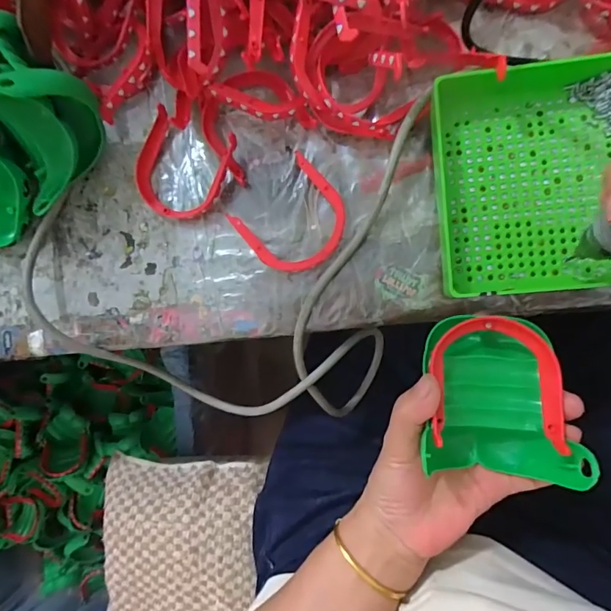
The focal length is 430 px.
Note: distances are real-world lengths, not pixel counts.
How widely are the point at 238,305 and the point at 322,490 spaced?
0.208m

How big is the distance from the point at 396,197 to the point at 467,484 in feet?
0.674

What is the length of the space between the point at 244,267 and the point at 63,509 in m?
0.754

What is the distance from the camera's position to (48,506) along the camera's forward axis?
80.7 cm

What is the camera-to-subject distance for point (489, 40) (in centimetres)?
32.1

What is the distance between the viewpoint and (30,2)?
0.993ft

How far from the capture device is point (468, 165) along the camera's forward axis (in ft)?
1.000

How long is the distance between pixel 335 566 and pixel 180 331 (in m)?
0.199

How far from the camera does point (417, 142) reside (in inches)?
12.80

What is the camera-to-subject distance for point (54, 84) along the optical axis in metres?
0.293

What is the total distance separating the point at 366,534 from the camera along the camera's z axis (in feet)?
0.933

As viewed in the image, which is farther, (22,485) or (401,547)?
(22,485)

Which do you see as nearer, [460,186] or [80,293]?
[460,186]

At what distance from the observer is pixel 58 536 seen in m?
0.839

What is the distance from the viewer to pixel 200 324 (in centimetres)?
33.6

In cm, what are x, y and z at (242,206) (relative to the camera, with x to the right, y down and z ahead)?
(-4.9, -7.7, 33.6)

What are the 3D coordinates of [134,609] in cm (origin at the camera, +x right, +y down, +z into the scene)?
(-19.5, 34.6, 49.0)

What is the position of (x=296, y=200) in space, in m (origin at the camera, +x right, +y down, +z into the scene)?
(-0.007, -0.081, 0.330)

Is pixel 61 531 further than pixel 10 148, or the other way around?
pixel 61 531

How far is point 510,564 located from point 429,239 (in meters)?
0.232

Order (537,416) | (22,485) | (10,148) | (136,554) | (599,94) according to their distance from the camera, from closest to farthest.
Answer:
(537,416)
(599,94)
(10,148)
(136,554)
(22,485)

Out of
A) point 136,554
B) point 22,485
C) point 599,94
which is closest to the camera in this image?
point 599,94

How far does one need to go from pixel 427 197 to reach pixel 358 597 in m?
0.275
